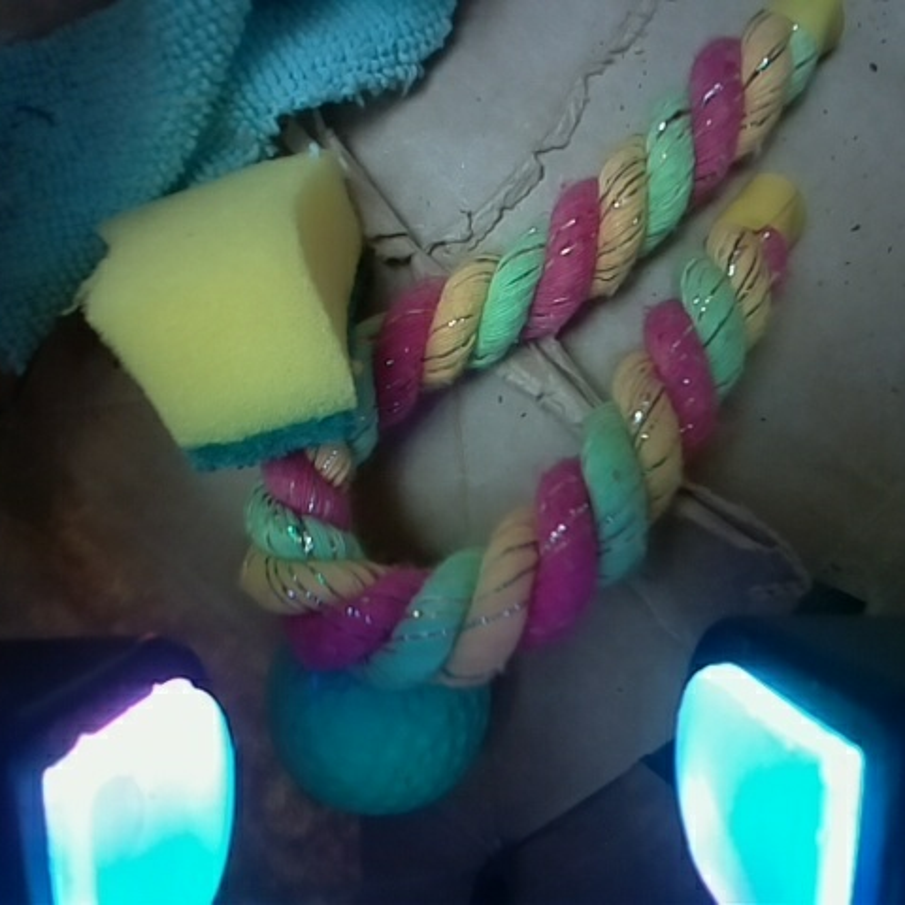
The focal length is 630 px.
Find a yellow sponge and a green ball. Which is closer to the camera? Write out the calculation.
Yellow sponge: at (217, 293), depth ≈ 7.1 cm
Green ball: at (368, 749), depth ≈ 9.7 cm
Compare the depths: 7.1 < 9.7
Answer: yellow sponge
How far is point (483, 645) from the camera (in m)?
0.085
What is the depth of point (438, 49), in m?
0.115
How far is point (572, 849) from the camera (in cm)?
12.3
